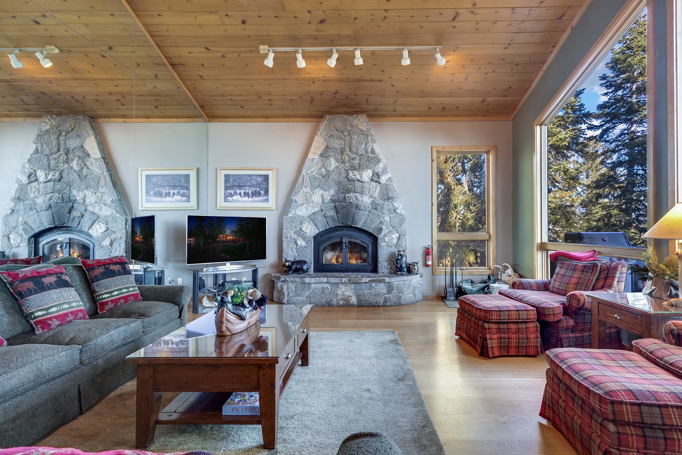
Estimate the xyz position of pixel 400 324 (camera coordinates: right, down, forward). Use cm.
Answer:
(67, 109, 409)

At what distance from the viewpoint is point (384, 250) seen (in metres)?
5.51

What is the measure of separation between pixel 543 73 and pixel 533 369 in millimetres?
3714

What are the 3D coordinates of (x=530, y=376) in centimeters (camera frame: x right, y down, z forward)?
(138, 109, 267)

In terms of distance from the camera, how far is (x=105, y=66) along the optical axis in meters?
3.79

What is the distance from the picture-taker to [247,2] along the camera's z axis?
3773mm

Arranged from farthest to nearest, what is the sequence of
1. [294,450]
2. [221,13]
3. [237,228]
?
[237,228] → [221,13] → [294,450]

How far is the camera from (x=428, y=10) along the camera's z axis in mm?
3855

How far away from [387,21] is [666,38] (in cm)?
243

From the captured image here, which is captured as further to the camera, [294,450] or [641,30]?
[641,30]

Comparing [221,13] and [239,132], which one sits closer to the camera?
[221,13]

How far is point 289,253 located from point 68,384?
3.60 metres

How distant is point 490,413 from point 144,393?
188cm

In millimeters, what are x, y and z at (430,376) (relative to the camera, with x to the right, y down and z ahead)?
(656, 1085, 2666)

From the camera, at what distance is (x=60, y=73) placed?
315cm

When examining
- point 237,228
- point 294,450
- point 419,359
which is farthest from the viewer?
point 237,228

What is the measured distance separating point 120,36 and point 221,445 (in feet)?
13.5

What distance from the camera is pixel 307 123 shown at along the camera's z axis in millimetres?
5672

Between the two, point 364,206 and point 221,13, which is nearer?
point 221,13

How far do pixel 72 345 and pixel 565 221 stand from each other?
484cm

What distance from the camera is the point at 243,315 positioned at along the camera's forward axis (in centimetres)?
229

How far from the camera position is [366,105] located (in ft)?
17.7

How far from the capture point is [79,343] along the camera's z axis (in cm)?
213
